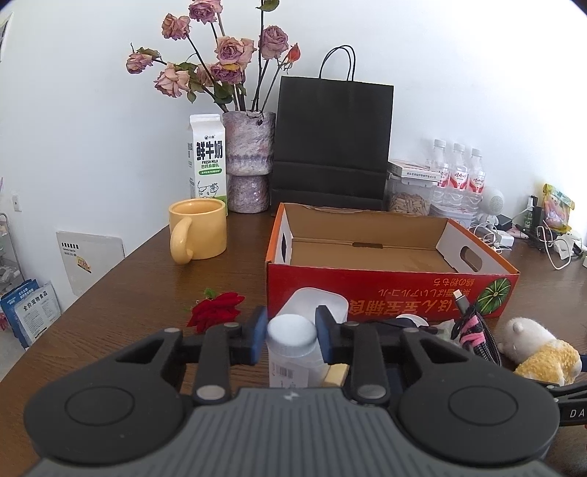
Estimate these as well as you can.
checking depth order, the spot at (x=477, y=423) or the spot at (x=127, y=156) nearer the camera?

The spot at (x=477, y=423) is closer.

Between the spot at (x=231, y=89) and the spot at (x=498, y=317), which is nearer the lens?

It looks like the spot at (x=498, y=317) is nearer.

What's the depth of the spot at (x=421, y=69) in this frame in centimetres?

Close to 55.3 cm.

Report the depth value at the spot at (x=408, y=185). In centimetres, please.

Depth: 56.9 cm.

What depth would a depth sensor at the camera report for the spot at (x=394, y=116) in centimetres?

It's roughly 61.7 cm from the lens.

